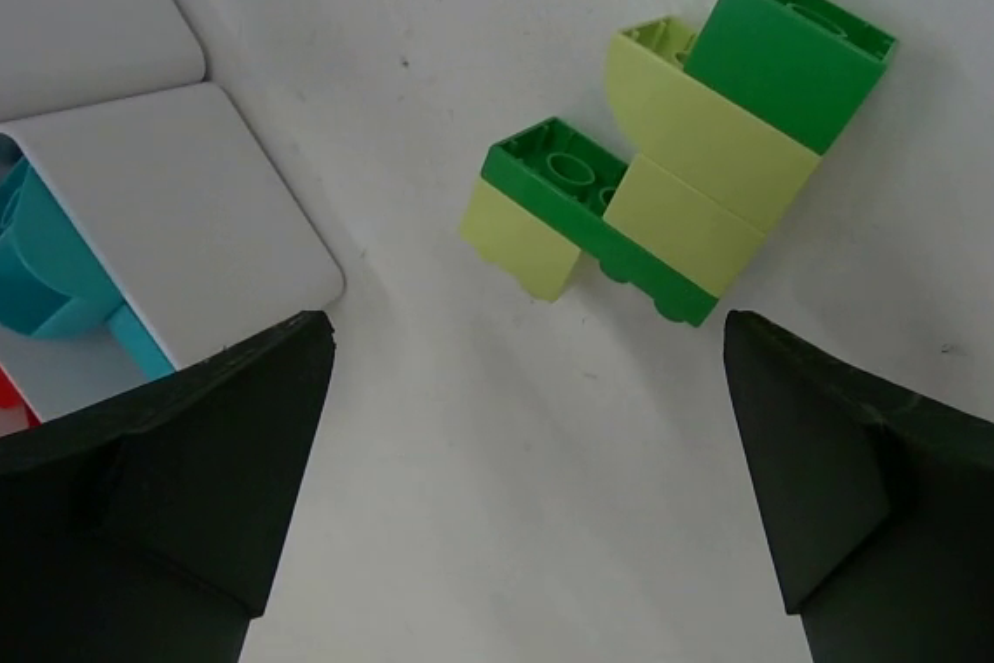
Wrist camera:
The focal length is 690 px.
In the photo, the green brick at 790,56 appears, relative to the yellow-green brick at 511,239, more to the right.
If the robot picked up the pale yellow-green lego at 712,143, it would carry it to the yellow-green brick at 511,239 by moving it to the left in the frame.
Toward the yellow-green brick at 511,239, the green brick at 790,56 must move in the image in this vertical direction: down.
